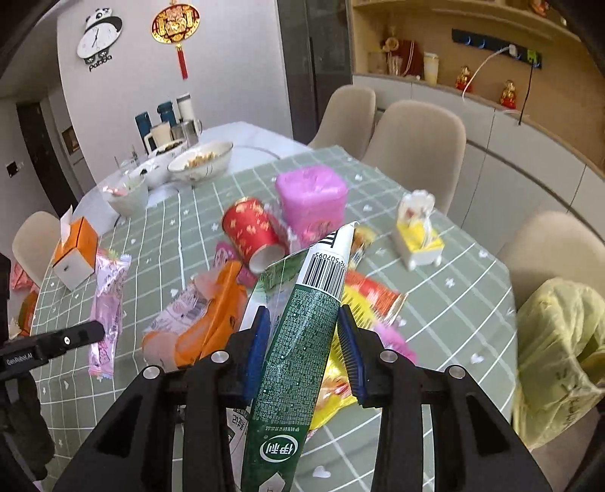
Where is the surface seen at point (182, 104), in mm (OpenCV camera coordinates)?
(-521, -646, 761)

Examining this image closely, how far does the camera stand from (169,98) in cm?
128.0

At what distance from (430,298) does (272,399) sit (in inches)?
9.47

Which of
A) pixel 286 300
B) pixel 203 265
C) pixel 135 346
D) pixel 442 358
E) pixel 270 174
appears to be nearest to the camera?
pixel 286 300

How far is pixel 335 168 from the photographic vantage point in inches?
19.71

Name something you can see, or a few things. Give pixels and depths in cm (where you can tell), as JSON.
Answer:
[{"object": "red paper cup", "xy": [251, 232], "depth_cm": 28.1}, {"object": "pink box", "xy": [312, 198], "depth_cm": 26.1}, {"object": "green checked tablecloth", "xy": [453, 302], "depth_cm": 24.5}, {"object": "orange snack bag", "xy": [204, 318], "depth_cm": 20.4}, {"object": "orange tissue box", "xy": [75, 246]}, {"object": "yellow-green trash bag", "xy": [556, 355]}]

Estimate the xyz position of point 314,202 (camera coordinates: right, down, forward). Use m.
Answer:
(0.013, -0.059, 0.263)

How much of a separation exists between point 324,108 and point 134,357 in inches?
68.11

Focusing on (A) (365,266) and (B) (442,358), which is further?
(A) (365,266)

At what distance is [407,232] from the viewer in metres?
0.29

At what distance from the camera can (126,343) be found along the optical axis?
0.23m

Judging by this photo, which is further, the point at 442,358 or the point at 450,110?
the point at 450,110

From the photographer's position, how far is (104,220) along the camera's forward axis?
48.2 centimetres

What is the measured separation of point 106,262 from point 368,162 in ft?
3.31

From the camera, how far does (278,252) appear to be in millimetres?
289

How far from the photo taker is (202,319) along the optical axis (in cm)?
20.4

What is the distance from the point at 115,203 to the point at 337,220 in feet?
1.71

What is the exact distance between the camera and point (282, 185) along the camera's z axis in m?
0.28
